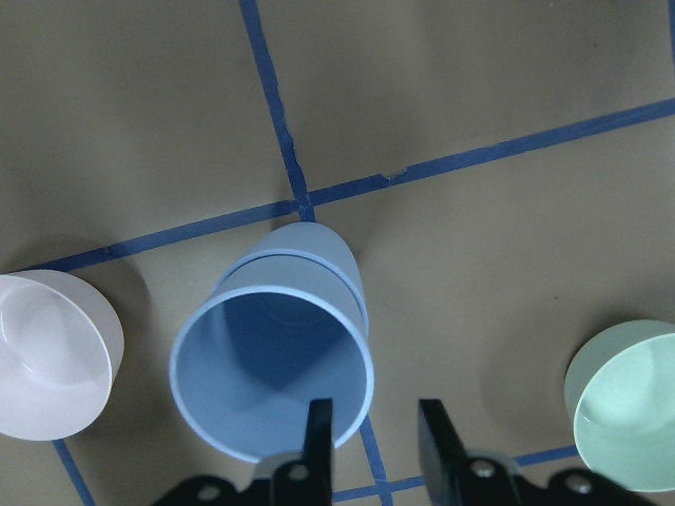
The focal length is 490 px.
For this image, is pixel 286,155 less than 78 centimeters away from the camera? Return a boolean.
=> True
Report the depth value at pixel 207,42. Use cm. Roughly is fine.
=> 29 centimeters
Tell which is farther away: pixel 488,409 or pixel 226,18.
=> Pixel 488,409
Estimate the true distance between pixel 448,41 and pixel 467,224. Use cm. Roughly is fine.
=> 11 centimeters
What's the camera's distance to pixel 448,41 in cm? Roughly is fine.
=> 29 centimeters
What's the camera's distance to pixel 467,224 in cm? Roughly is fine.
=> 32 centimeters
What's the range from the camera to pixel 614,93 in cm? Roughly is fine.
=> 30 centimeters
Quick check: how far is pixel 207,42 from pixel 286,155 in cm? Roughly is fine.
=> 8 centimeters
